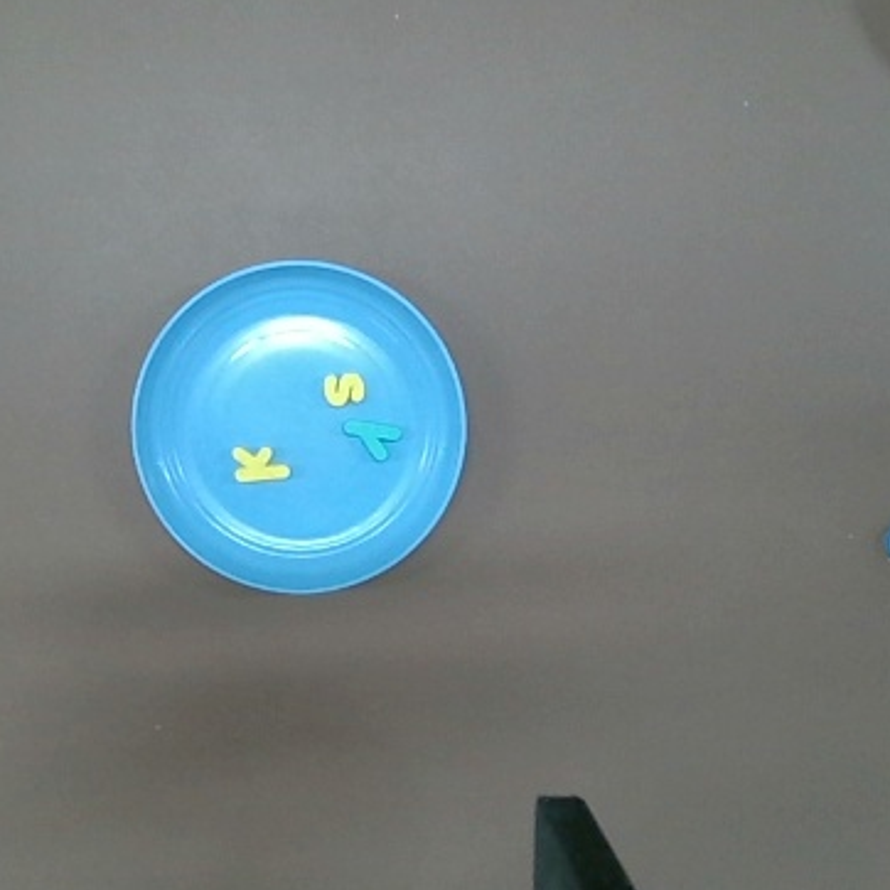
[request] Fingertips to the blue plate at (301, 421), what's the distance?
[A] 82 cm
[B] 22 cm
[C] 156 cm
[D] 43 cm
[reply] [D]
